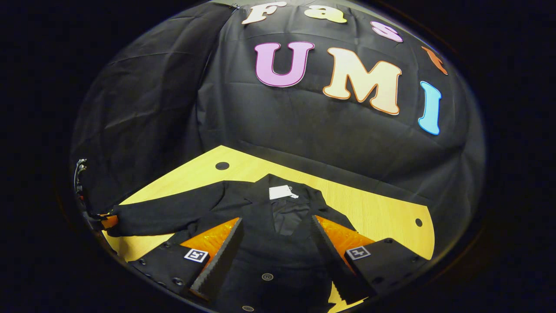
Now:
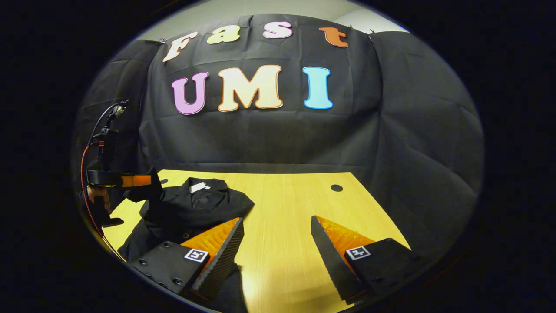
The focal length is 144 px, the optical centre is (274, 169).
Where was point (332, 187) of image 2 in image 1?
[416, 220]
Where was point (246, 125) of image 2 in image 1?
[350, 122]
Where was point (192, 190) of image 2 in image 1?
[271, 195]
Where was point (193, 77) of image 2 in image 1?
[291, 45]
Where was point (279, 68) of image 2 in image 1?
[399, 70]
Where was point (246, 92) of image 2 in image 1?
[362, 84]
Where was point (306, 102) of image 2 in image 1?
[419, 120]
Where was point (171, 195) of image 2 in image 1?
[237, 198]
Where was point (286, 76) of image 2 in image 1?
[404, 83]
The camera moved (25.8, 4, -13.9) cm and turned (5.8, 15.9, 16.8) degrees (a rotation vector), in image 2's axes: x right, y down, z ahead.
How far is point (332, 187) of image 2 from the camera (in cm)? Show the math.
In image 1: (416, 220)
Lens distortion: too large to triangulate
Depth: about 55.3 cm
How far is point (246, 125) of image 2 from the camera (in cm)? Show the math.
In image 1: (350, 122)
Lens distortion: too large to triangulate
Depth: about 75.0 cm
